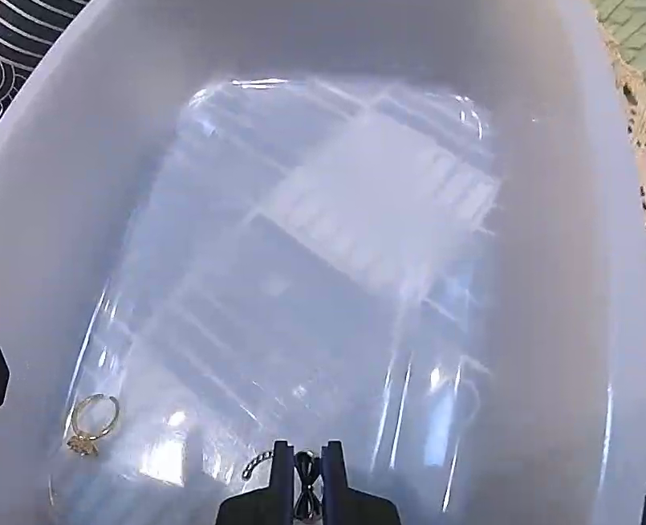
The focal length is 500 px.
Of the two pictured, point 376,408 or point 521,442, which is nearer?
point 521,442

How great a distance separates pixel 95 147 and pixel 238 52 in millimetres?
87

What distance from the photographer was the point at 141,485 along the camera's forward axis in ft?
0.509

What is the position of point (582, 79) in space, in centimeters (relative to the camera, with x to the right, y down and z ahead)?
(8.1, -6.0, 13.3)

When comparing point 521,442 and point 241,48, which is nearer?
point 521,442

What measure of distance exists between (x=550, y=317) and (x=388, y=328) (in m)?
0.060

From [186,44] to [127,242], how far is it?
104mm

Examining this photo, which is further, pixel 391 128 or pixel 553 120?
pixel 391 128

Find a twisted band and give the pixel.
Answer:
[305,485]

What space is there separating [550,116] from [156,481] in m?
0.188

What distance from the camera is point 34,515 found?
0.480 feet

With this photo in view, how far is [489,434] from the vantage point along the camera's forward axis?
0.146 m

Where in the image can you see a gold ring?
(95,421)

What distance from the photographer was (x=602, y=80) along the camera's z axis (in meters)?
0.131

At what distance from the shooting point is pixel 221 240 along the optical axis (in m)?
0.200

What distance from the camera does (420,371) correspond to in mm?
165

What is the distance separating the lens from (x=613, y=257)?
105 millimetres

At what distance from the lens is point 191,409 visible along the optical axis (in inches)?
6.57

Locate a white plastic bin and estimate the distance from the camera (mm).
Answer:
(608, 132), 122 mm

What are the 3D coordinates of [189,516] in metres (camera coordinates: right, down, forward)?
(-0.046, 0.086, 0.149)
